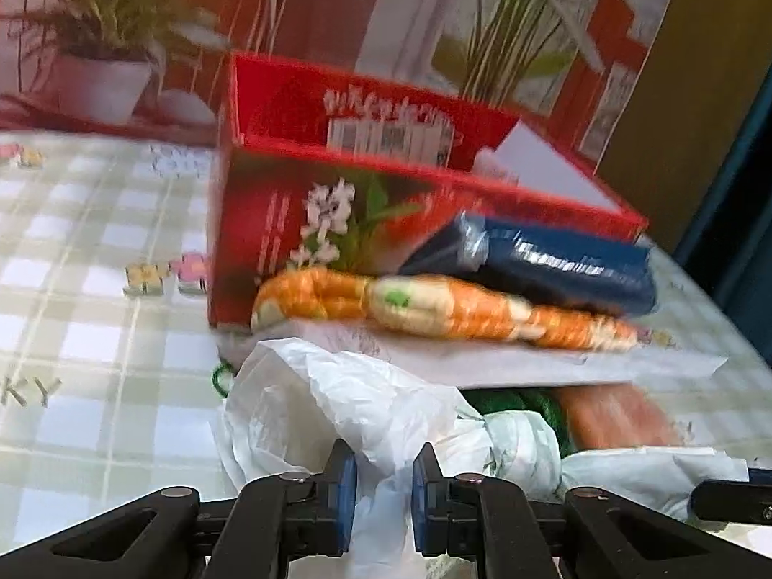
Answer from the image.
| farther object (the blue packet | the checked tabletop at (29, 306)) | The checked tabletop. |
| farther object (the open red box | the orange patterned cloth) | The open red box. |
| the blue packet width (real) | 4 cm. |
